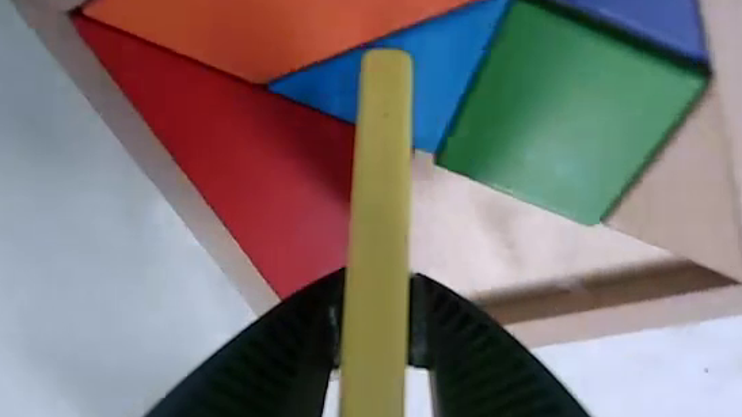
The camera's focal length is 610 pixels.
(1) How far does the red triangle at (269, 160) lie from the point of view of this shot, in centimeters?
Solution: It's about 13.6 cm away.
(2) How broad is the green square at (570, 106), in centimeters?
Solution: Looks like 3.8 cm.
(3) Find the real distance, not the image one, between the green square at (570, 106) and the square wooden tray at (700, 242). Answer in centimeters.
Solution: That's roughly 4.4 cm.
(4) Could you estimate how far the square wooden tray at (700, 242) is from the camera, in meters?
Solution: Roughly 0.130 m from the viewpoint.
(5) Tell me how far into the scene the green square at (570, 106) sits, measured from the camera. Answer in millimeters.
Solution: I'd estimate 115 mm.
